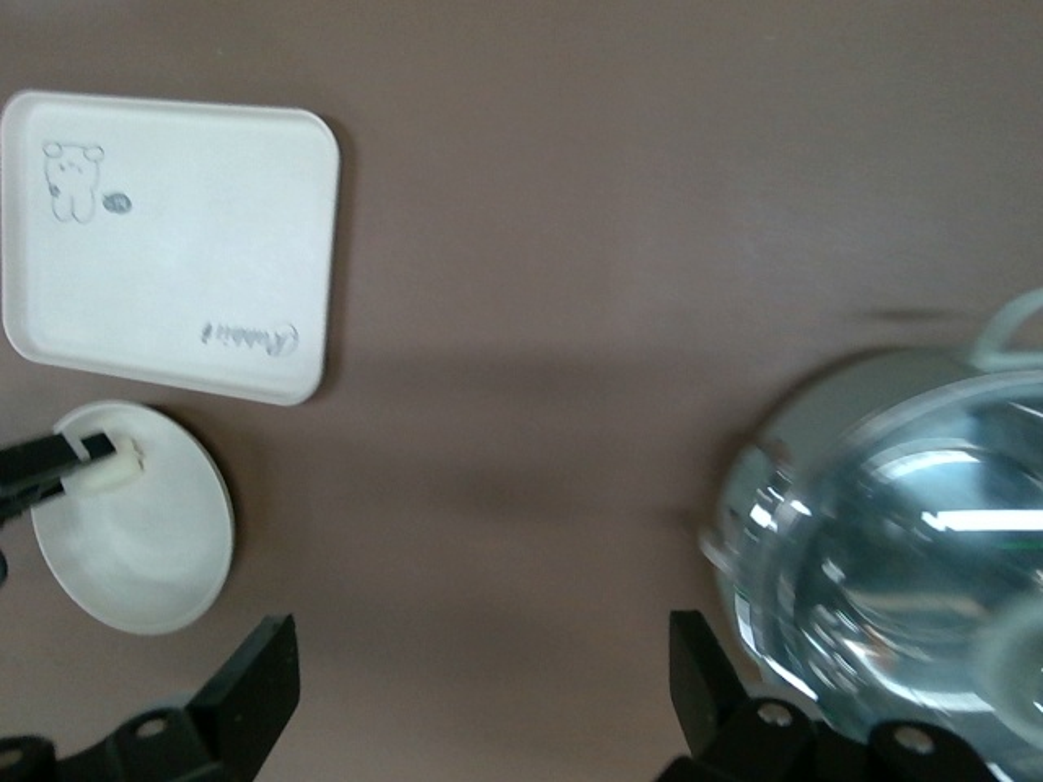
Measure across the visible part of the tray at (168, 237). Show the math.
Actual size ≈ 22.6 cm
Edge pixels: (153, 381), (172, 102)
Size in the image = √((172 − 153)² + (381 − 102)²) = 280 px
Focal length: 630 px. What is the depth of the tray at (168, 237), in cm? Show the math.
Depth = focal length × actual size ÷ size in the image = 630 × 22.6 ÷ 280 = 50.9 cm
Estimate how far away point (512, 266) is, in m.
0.450
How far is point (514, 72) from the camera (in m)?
0.433
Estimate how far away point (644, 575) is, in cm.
45.8
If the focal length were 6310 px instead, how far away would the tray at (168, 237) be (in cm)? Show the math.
Depth = focal length × actual size ÷ size in the image = 6310 × 22.6 ÷ 280 = 509.3 cm
